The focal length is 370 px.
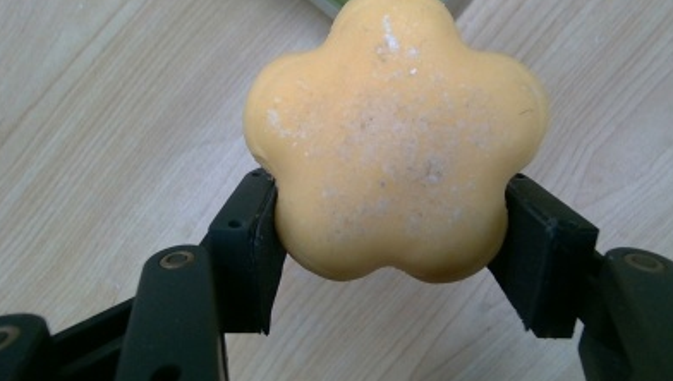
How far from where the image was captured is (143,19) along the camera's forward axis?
169 millimetres

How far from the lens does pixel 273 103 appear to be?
0.261ft

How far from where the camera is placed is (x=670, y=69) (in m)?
0.149

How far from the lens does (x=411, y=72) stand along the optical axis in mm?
73

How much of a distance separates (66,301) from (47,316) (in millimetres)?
13

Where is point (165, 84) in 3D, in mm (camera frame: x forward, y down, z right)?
(171, -48, -78)

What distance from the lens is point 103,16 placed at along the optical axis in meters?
0.171

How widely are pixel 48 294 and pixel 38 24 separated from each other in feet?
0.426

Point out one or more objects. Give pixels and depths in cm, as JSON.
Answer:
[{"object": "flower-shaped orange soap", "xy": [394, 136], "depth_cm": 7.4}]

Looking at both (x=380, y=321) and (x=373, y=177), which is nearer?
(x=373, y=177)

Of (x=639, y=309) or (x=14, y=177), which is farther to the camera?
(x=14, y=177)

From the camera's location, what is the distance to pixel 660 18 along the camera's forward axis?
5.80 inches

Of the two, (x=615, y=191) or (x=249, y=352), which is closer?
(x=615, y=191)

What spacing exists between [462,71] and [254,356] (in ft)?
0.522

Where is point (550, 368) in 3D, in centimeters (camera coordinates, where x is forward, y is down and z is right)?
(16.6, 8.0, 9.7)

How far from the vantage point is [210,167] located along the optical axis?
17.2 cm

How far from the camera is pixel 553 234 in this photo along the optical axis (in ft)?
0.225
